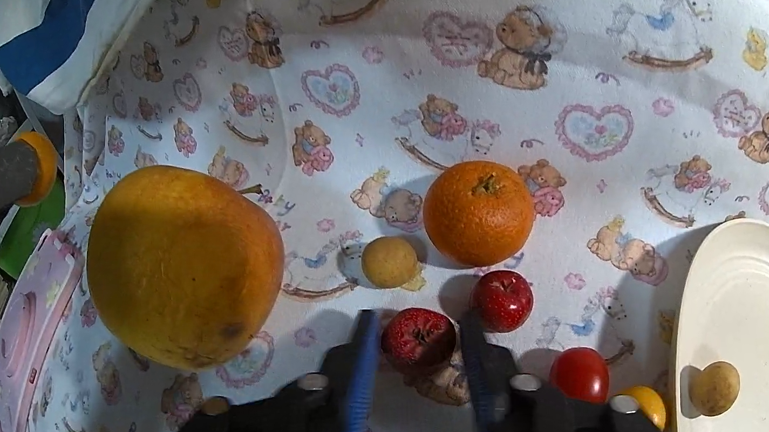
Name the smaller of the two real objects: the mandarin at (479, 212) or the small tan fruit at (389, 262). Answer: small tan fruit
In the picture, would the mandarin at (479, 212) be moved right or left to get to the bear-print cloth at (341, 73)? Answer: left
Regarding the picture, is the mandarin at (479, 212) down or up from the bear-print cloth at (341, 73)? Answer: down
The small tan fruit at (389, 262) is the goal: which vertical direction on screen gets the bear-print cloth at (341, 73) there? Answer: down
